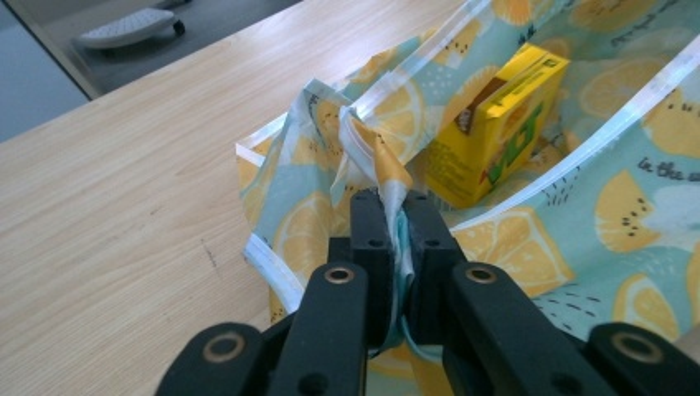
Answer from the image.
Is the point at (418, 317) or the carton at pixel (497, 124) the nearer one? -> the point at (418, 317)
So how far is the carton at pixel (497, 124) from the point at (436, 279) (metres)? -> 0.13 metres
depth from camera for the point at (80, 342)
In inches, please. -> 10 inches
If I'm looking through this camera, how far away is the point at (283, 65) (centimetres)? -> 41 centimetres
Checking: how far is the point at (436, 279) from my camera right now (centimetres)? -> 8 centimetres
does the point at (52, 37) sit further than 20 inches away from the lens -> yes
